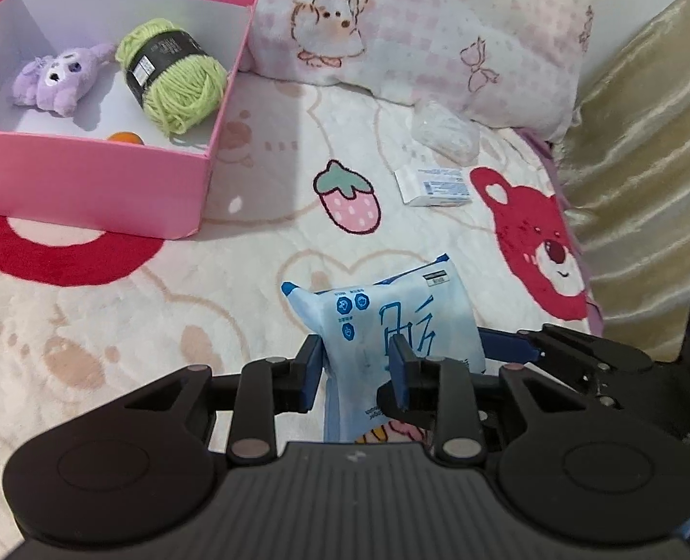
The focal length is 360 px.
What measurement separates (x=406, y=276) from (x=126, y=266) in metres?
0.202

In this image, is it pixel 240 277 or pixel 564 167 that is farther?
pixel 564 167

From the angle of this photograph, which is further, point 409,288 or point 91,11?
point 91,11

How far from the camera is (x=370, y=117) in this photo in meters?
0.389

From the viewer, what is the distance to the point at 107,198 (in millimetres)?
196

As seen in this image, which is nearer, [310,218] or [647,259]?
[310,218]

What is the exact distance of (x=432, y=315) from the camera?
0.587 ft

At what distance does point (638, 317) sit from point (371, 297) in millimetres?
729

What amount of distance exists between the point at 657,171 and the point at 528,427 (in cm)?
88.3

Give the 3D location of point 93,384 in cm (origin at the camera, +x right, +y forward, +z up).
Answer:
(-17.1, 19.5, -7.4)

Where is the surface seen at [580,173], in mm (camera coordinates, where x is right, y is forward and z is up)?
(608, 759, 268)

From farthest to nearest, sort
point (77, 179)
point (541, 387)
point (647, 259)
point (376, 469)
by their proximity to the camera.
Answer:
point (647, 259) → point (77, 179) → point (541, 387) → point (376, 469)

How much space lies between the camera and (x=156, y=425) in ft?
0.211

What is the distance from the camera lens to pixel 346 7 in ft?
0.996

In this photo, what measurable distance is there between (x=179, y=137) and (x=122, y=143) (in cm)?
14.2

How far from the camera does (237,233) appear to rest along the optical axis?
0.284 metres

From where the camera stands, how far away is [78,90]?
228 mm

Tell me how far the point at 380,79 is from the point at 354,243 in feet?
0.714

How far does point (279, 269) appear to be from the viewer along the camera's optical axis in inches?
11.31

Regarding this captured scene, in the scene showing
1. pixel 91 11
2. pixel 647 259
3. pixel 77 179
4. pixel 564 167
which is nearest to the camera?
pixel 77 179

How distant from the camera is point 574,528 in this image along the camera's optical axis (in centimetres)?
3.7

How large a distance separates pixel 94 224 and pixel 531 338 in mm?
316

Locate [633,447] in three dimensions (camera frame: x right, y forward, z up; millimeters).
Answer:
(57, 49, -35)
